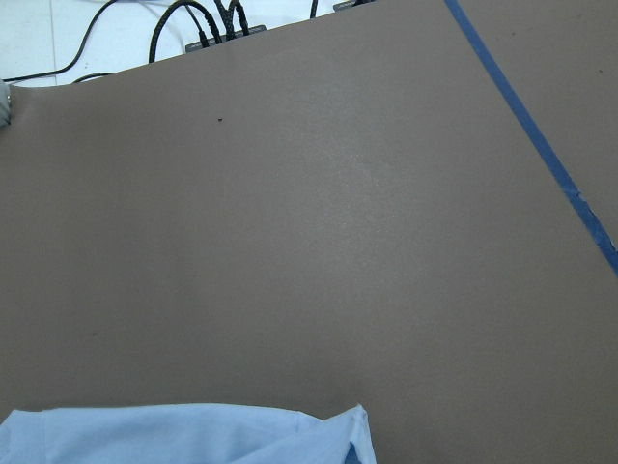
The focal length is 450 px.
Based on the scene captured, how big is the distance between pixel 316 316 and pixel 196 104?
7.70 inches

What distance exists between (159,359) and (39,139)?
8.15 inches

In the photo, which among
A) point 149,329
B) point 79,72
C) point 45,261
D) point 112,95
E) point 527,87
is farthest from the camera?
point 79,72

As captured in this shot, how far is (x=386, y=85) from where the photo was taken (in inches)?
13.81

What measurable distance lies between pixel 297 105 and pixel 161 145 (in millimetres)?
109

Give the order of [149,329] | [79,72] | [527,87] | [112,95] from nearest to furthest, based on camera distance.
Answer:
1. [149,329]
2. [527,87]
3. [112,95]
4. [79,72]

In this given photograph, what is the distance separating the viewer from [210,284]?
0.954 feet

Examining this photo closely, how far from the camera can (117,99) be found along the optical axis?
36.2cm

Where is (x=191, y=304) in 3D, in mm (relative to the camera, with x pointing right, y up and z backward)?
(-76, -48, -286)

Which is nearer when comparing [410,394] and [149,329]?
[410,394]

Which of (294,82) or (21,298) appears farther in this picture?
(294,82)

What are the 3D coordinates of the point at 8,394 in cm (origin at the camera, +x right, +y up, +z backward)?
(-18.3, -9.9, -26.9)

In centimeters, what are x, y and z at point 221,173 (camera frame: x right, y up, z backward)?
(-6.5, 4.2, -32.6)

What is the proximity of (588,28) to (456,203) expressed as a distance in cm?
20.3

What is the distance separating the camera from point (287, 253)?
296 mm

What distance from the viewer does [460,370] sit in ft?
0.848

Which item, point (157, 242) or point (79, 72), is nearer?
point (157, 242)

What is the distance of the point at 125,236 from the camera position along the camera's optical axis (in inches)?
12.17

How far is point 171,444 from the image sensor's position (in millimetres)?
251

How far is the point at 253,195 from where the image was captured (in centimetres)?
31.7

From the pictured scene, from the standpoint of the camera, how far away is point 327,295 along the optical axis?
283 mm

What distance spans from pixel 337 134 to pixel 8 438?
0.936 feet

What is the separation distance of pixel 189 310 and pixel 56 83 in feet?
1.291
